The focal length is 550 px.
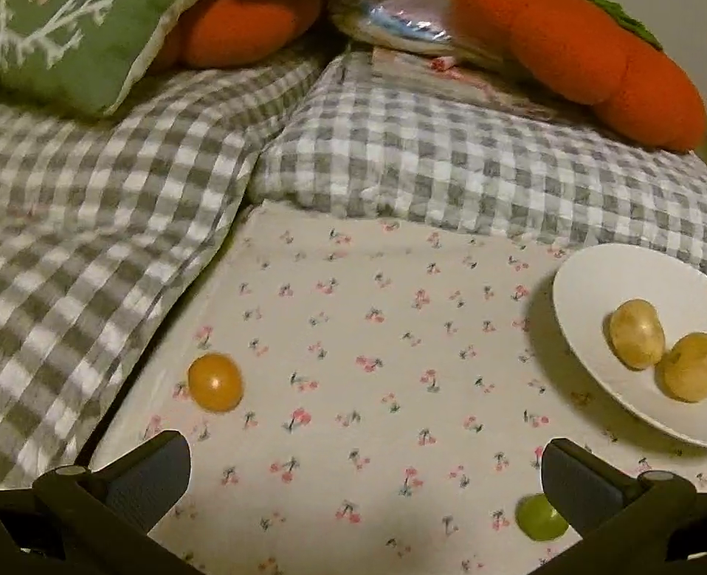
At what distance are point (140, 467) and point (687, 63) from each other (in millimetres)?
2576

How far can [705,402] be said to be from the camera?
0.34 meters

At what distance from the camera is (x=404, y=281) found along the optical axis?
0.42 metres

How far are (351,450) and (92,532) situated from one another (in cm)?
24.4

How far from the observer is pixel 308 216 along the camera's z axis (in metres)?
0.47

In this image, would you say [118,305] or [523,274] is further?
[523,274]

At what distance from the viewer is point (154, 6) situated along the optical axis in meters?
0.41

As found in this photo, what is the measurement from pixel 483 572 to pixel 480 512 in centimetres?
3.7

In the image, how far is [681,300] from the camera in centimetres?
41.1

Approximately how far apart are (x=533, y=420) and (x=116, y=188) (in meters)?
0.35

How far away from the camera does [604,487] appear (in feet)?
0.32

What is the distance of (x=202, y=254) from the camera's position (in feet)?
1.22

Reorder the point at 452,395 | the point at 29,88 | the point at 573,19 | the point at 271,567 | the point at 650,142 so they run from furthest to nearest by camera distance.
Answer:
the point at 650,142 → the point at 573,19 → the point at 29,88 → the point at 452,395 → the point at 271,567

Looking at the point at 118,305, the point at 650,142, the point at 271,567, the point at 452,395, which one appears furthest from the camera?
the point at 650,142

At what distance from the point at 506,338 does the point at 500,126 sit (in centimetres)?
24.0

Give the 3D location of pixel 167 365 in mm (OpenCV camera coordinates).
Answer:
(-119, 49, 335)

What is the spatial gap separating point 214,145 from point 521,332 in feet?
0.91

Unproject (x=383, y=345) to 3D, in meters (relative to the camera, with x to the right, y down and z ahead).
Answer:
(0.020, 0.039, 0.371)

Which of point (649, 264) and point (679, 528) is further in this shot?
point (649, 264)

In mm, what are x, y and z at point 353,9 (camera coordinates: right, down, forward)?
(-1, -348, 627)

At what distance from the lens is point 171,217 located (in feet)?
1.29

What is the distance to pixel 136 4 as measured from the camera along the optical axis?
40.3 centimetres

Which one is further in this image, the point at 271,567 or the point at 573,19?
the point at 573,19
